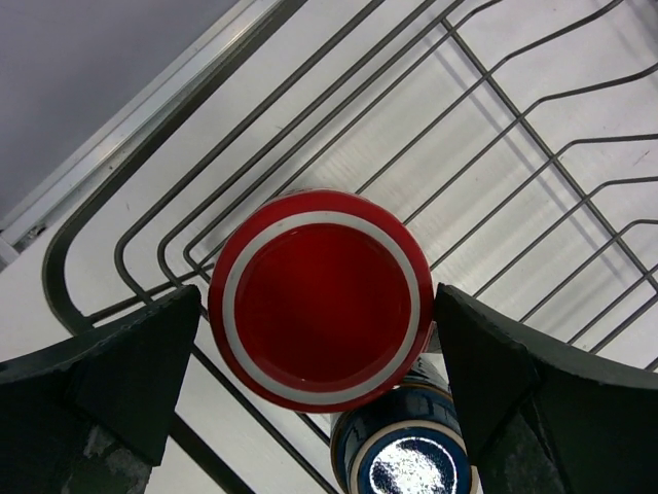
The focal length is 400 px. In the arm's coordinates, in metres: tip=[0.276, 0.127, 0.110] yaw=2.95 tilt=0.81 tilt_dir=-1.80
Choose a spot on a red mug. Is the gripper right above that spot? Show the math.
Red mug: pixel (321, 289)
Going straight down, the gripper lands at: (313, 316)
Error right in the image ≈ 0.002 m
Error up in the image ≈ 0.011 m
Image right, in the arm's axes = (cos(yaw), sin(yaw)) = (cos(2.95), sin(2.95)) = (-0.982, 0.190)
Image up, in the arm's axes = (-sin(yaw), cos(yaw)) = (-0.190, -0.982)
Move = error right × image right + error up × image up = 0.002 × (-0.982, 0.190) + 0.011 × (-0.190, -0.982) = (-0.004, -0.010) m
Goal = tip + move = (0.276, 0.127) + (-0.004, -0.010) = (0.272, 0.117) m
Distance to move = √((-0.004)² + (-0.010)²) = 0.011 m
Lined up (within 0.02 m)? 0.011 < 0.02, so yes
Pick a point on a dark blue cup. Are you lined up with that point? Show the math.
Dark blue cup: pixel (407, 462)
Going straight down, the gripper lands at: (313, 316)
Error right in the image ≈ 0.036 m
Error up in the image ≈ -0.057 m
Image right, in the arm's axes = (cos(yaw), sin(yaw)) = (cos(2.95), sin(2.95)) = (-0.982, 0.190)
Image up, in the arm's axes = (-sin(yaw), cos(yaw)) = (-0.190, -0.982)
Move = error right × image right + error up × image up = 0.036 × (-0.982, 0.190) + (-0.057) × (-0.190, -0.982) = (-0.025, 0.063) m
Goal = tip + move = (0.276, 0.127) + (-0.025, 0.063) = (0.251, 0.190) m
Distance to move = √((-0.025)² + 0.063²) = 0.068 m
Lined up (within 0.02 m)? 0.068 ≥ 0.02, so no
